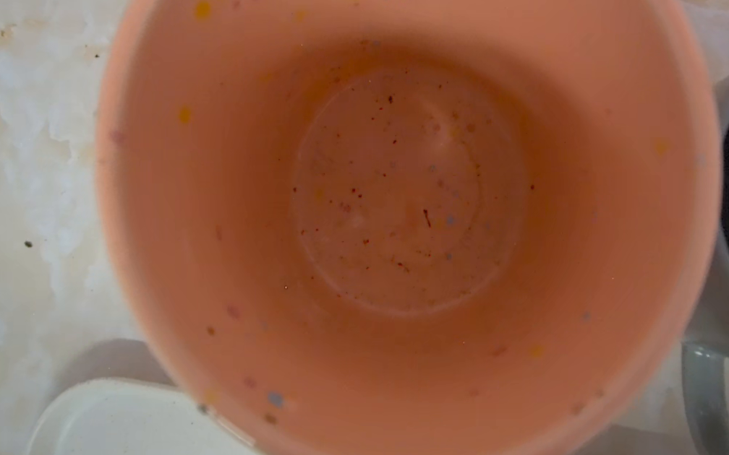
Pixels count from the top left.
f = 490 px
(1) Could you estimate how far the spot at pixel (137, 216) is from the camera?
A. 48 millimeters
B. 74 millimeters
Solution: B. 74 millimeters
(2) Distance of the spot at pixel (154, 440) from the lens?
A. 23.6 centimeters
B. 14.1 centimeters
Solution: A. 23.6 centimeters
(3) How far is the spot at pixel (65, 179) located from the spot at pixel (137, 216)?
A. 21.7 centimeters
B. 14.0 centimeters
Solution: A. 21.7 centimeters
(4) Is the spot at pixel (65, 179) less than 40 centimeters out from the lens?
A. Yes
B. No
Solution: A. Yes
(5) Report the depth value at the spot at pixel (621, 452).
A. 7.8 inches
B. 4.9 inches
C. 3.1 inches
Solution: A. 7.8 inches
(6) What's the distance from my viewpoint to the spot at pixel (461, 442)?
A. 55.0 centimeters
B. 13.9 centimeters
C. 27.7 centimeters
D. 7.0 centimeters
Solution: D. 7.0 centimeters
